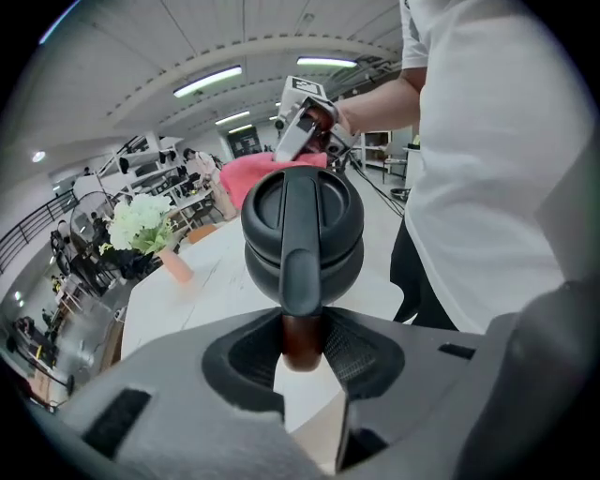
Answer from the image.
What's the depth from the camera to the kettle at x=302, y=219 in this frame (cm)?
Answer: 9.7 centimetres
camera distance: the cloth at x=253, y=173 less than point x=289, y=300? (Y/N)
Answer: N
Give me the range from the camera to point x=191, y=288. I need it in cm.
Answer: 34.7 centimetres
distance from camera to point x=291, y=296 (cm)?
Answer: 8.2 centimetres
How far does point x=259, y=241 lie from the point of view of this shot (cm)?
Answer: 9.7 centimetres
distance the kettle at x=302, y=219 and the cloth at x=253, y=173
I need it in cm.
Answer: 10.9 centimetres
